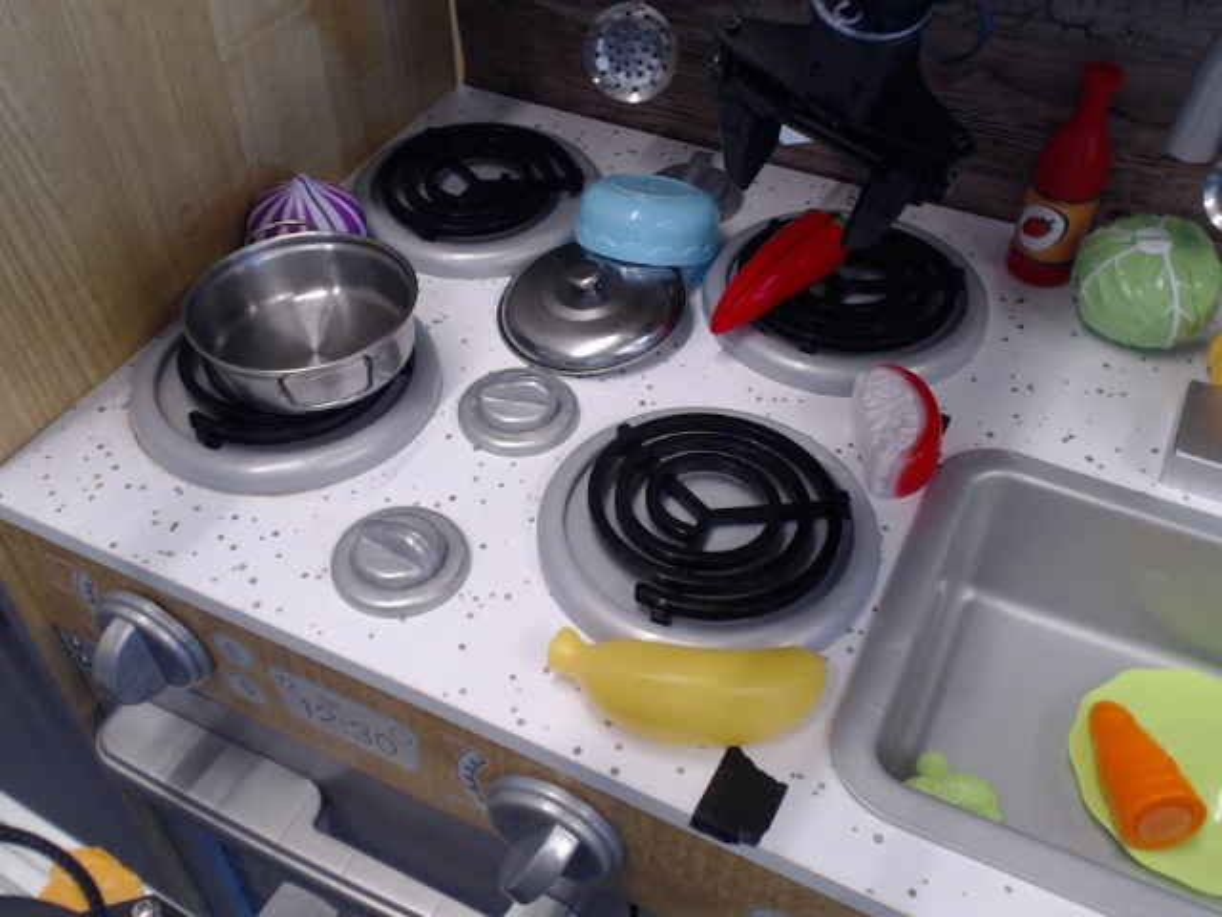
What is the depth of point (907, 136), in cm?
40.3
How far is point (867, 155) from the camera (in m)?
0.426
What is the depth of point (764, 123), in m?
0.452
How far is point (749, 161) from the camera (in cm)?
45.9
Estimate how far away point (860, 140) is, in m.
0.424
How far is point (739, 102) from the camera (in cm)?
42.8
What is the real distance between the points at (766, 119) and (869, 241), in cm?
6.2
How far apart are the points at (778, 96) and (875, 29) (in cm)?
7.1
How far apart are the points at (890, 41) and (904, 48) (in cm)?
3.5
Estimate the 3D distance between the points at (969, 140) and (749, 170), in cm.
9.5
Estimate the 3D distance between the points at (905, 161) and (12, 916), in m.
0.353
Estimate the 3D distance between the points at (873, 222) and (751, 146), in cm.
5.6
